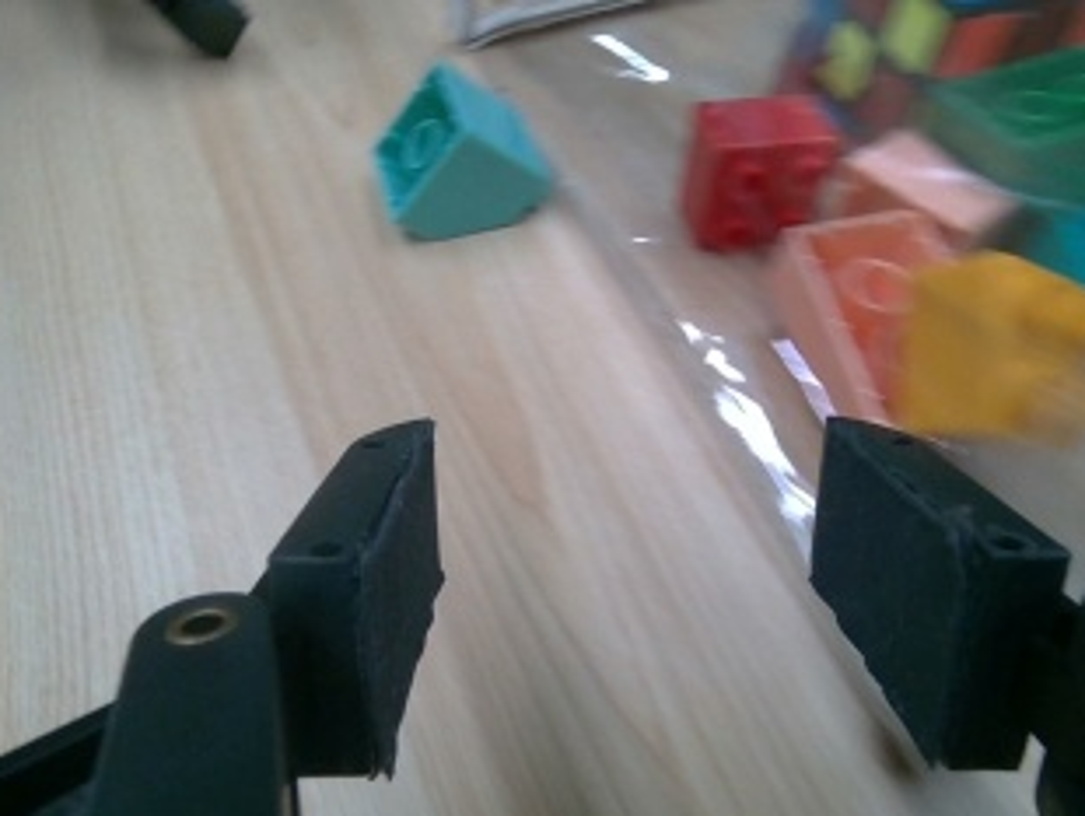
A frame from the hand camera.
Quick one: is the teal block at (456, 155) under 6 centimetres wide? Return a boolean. true
